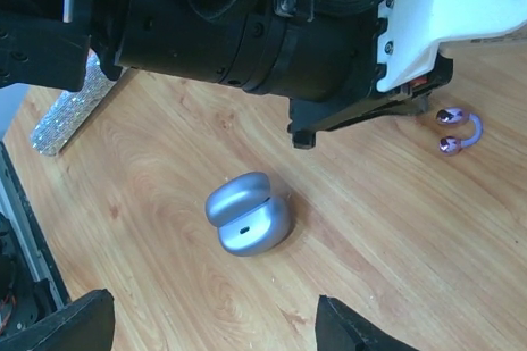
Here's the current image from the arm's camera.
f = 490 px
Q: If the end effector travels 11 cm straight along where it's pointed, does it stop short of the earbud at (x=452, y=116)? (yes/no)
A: Yes.
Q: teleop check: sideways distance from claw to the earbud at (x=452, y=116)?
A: 14.4 cm to the right.
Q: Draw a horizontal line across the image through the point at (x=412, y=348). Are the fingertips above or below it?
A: Above.
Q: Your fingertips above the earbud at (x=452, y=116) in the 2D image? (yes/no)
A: No.
